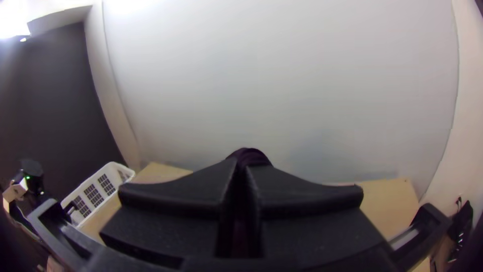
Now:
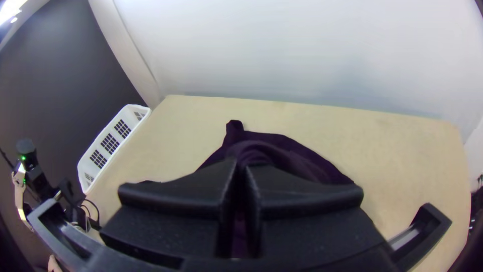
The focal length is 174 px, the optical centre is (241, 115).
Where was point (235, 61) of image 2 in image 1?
[212, 142]
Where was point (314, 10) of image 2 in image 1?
[276, 107]
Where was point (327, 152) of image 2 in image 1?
hidden
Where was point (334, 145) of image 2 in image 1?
hidden
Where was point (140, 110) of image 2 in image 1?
[124, 170]
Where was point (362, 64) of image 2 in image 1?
[316, 146]
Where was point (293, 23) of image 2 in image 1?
[259, 117]
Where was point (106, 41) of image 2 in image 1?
[96, 92]
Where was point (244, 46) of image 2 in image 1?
[220, 132]
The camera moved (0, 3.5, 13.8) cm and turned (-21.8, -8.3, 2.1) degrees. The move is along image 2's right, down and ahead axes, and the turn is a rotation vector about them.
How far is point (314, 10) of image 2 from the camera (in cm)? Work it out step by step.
Same point in image 1: (276, 107)
Lens distortion: too large to triangulate
Estimated depth ≈ 37.1 cm
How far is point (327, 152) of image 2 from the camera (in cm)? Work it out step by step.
Same point in image 1: hidden, so can't triangulate
Estimated depth ≈ 33.7 cm
